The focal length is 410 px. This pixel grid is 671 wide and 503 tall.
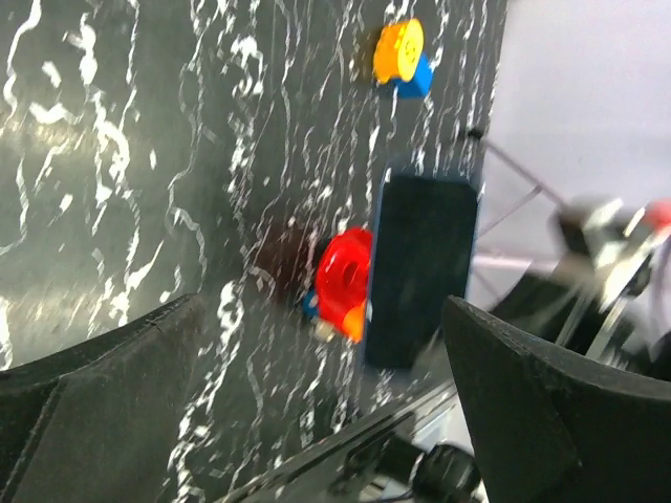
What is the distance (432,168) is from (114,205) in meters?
0.45

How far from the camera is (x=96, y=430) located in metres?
0.08

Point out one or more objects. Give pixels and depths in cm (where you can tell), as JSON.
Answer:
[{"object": "red ring toy", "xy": [345, 277]}, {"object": "phone", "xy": [419, 267], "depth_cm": 27.3}]

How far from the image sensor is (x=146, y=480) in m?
0.10

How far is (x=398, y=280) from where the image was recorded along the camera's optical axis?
0.894 ft

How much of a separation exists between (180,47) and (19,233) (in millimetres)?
152

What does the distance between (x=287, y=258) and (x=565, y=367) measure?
1.032 feet

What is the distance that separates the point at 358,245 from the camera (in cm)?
39.3

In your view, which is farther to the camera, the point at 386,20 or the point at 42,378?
the point at 386,20

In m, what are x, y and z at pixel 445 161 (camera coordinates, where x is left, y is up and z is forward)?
(-0.179, 0.142, 0.624)

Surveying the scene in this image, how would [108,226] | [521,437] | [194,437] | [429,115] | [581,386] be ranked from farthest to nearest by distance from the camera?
[429,115] → [194,437] → [108,226] → [521,437] → [581,386]

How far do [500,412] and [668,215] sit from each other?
25.7cm

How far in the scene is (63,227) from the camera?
0.23 m

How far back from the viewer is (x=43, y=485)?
0.07 m

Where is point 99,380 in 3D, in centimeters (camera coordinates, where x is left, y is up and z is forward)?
(4.6, -2.5, 8.2)

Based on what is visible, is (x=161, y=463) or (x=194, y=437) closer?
(x=161, y=463)

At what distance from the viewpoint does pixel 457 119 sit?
63.9 centimetres

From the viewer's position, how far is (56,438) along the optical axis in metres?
0.07
